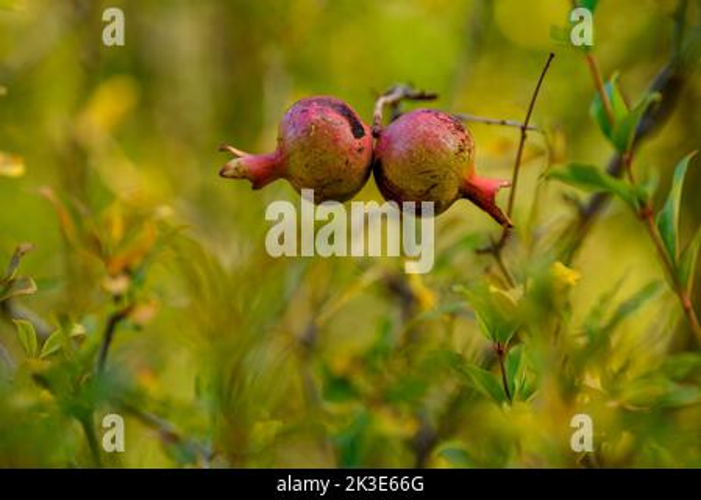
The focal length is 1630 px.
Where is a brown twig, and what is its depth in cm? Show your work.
Position in the image: (515, 174)
Edge pixels: (506, 278), (550, 53)
Size in pixels = √((550 - 506)² + (278 - 53)²) = 229 px
True size ≈ 9.7 cm
Distance = focal length · true size / size in pixels = 1630 · 9.7 / 229 = 69.0 cm
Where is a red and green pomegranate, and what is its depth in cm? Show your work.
Position in the image: (313, 152)
Edge pixels: (220, 171), (372, 139)
Size in pixels = √((372 - 220)² + (171 - 139)²) = 155 px
True size ≈ 5.7 cm
Distance = focal length · true size / size in pixels = 1630 · 5.7 / 155 = 59.9 cm
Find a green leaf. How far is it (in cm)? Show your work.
Position in the image: (673, 210)
Edge pixels: (672, 260), (684, 157)
Size in pixels = √((684 - 672)² + (260 - 157)²) = 104 px
True size ≈ 4.0 cm
Distance = focal length · true size / size in pixels = 1630 · 4.0 / 104 = 62.7 cm
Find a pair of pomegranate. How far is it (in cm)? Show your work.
Position in the image: (352, 157)
Edge pixels: (224, 147), (508, 185)
Size in pixels = √((508 - 224)² + (185 - 147)²) = 287 px
True size ≈ 10.6 cm
Distance = focal length · true size / size in pixels = 1630 · 10.6 / 287 = 60.2 cm
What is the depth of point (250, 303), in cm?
72.2
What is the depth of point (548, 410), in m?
0.615
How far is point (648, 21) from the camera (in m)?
0.992
